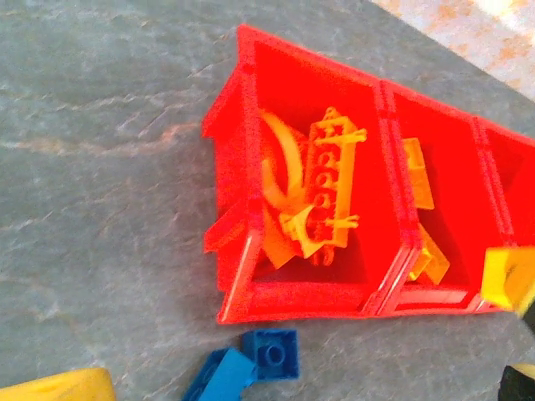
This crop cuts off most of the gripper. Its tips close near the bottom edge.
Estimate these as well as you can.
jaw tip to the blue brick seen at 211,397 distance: 6in.
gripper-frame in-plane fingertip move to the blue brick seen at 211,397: Left: 2in, then down: 4in.
